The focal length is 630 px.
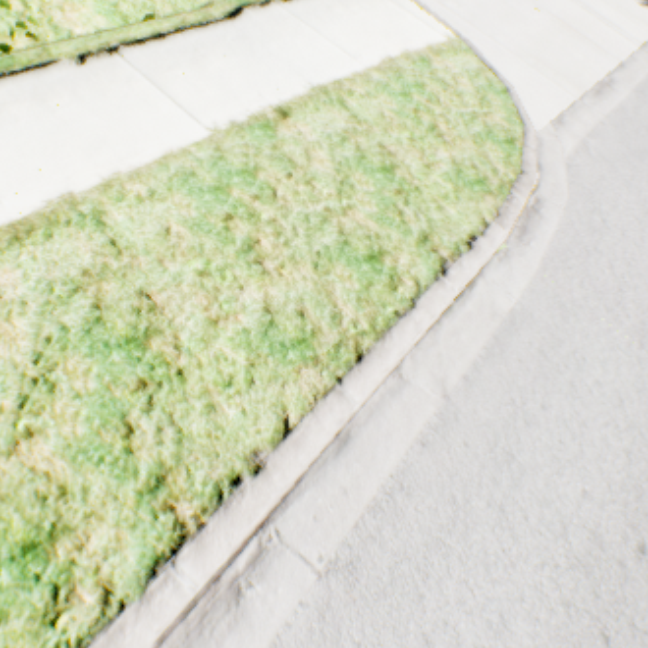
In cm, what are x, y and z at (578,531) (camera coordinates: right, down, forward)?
(142, 113, 383)

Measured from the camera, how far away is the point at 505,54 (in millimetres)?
7553

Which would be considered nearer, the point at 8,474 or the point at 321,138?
the point at 8,474

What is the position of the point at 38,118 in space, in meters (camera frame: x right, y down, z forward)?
(-1.91, -1.38, 3.96)

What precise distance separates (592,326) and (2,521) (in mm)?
4180

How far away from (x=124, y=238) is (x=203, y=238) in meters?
0.49

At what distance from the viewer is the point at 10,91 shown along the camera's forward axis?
4.01 m

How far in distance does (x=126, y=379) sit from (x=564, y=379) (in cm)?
297

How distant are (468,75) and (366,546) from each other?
208 inches

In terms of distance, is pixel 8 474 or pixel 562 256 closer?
pixel 8 474

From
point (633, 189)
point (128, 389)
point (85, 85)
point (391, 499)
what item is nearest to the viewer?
point (128, 389)

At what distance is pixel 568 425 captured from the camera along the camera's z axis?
169 inches

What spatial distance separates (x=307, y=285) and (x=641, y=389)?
2604 mm

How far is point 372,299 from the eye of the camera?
4123 millimetres

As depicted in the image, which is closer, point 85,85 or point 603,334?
point 85,85

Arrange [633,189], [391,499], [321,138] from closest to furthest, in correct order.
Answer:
1. [391,499]
2. [321,138]
3. [633,189]

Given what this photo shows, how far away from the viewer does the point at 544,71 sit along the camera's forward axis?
7.67 m

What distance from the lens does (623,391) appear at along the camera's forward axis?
4.68 metres

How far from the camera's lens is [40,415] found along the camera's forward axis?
291 centimetres

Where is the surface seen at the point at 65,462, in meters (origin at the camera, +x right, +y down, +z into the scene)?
(-1.14, 0.59, 2.85)

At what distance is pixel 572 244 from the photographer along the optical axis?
5572 millimetres

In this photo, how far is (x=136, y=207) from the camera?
3829mm

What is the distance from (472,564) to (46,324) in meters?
2.49
